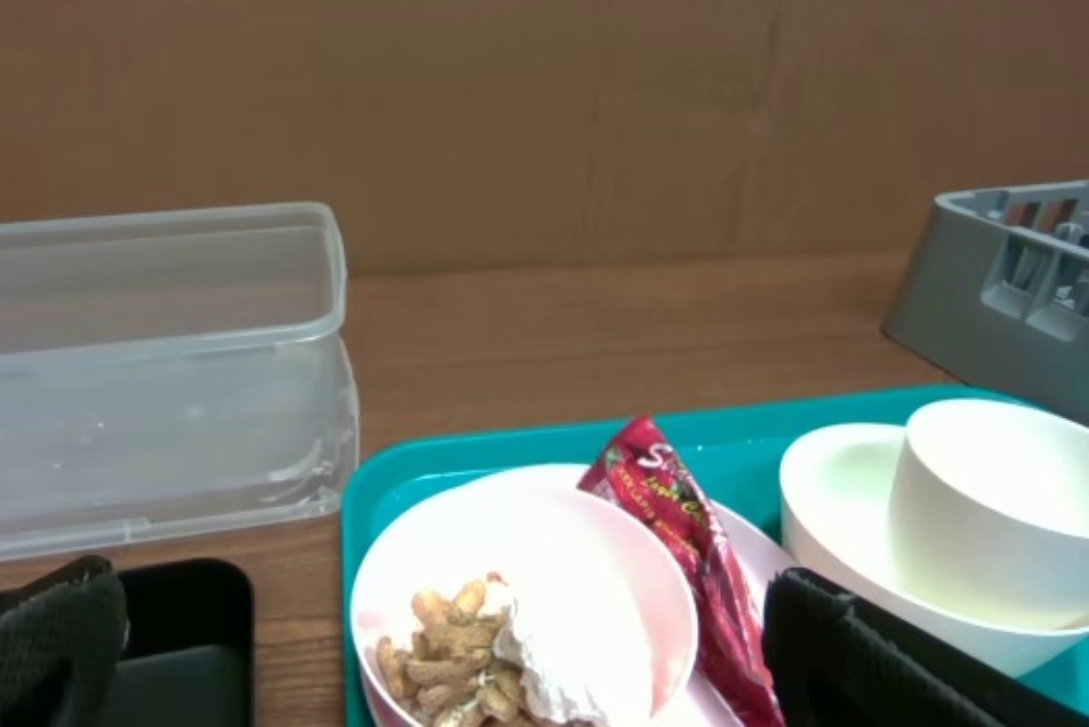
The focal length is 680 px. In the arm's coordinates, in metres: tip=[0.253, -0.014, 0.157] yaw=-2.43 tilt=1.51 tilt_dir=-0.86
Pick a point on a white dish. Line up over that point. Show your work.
White dish: pixel (839, 464)
Spot straight below the gripper: below the picture
Gap right in the picture ≈ 0.188 m
Gap up in the picture ≈ 0.187 m
Picture right, in the arm's axes = (cos(yaw), sin(yaw)) = (cos(-2.43), sin(-2.43)) = (-0.757, -0.653)
Picture up, in the arm's axes = (-sin(yaw), cos(yaw)) = (0.653, -0.757)
Move = gap right × picture right + gap up × picture up = 0.188 × (-0.757, -0.653) + 0.187 × (0.653, -0.757) = (-0.020, -0.264) m
Target = tip + move = (0.253, -0.014) + (-0.020, -0.264) = (0.233, -0.278) m
Length of the move = √((-0.020)² + (-0.264)²) = 0.265 m
Lined up before the move (within 0.02 m)? 0.265 ≥ 0.02, so no
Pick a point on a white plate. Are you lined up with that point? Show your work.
White plate: pixel (756, 551)
Spot straight below the gripper: below the picture
Gap right in the picture ≈ 0.136 m
Gap up in the picture ≈ 0.148 m
Picture right, in the arm's axes = (cos(yaw), sin(yaw)) = (cos(-2.43), sin(-2.43)) = (-0.757, -0.653)
Picture up, in the arm's axes = (-sin(yaw), cos(yaw)) = (0.653, -0.757)
Move = gap right × picture right + gap up × picture up = 0.136 × (-0.757, -0.653) + 0.148 × (0.653, -0.757) = (-0.006, -0.201) m
Target = tip + move = (0.253, -0.014) + (-0.006, -0.201) = (0.247, -0.215) m
Length of the move = √((-0.006)² + (-0.201)²) = 0.201 m
Lined up (within 0.02 m)? 0.201 ≥ 0.02, so no
